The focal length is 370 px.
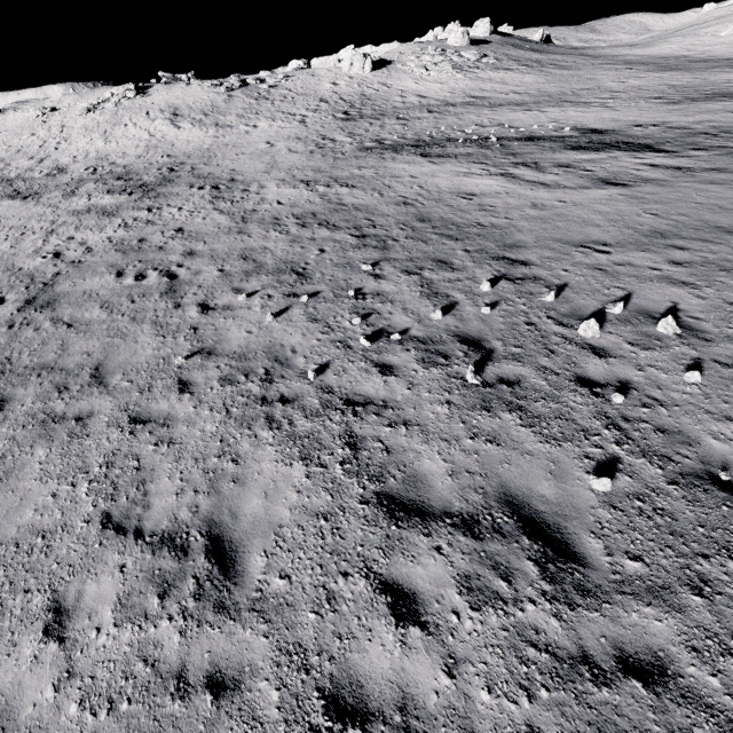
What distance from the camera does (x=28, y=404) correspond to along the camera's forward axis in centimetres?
771

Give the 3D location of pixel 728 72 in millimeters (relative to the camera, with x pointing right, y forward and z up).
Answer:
(34895, 35281, 28280)

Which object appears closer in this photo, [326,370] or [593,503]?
[593,503]

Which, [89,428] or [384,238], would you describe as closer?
[89,428]

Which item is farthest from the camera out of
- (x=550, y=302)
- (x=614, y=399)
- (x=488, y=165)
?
(x=488, y=165)

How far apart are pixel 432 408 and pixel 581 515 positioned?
2.61m

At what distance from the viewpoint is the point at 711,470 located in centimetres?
496

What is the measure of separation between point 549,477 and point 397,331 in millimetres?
4339

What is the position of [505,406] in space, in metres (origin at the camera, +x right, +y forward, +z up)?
(2.37, 6.23, -0.67)

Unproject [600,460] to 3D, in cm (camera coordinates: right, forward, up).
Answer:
(335, 524, -135)

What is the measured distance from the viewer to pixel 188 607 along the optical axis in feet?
14.2

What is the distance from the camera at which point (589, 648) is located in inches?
143

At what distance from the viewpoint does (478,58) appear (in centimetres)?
5025

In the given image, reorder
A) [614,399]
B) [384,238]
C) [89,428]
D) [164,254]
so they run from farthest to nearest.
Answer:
[164,254], [384,238], [89,428], [614,399]

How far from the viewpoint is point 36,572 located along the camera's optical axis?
4887mm

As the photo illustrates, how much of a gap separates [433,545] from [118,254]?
51.4ft

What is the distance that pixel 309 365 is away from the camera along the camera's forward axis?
766cm

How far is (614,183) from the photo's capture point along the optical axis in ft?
48.3

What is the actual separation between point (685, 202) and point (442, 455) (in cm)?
1372

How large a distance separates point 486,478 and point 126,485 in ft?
18.2

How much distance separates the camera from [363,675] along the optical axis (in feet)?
12.0

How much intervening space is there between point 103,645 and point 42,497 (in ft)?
9.68

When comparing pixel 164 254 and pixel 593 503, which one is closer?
pixel 593 503
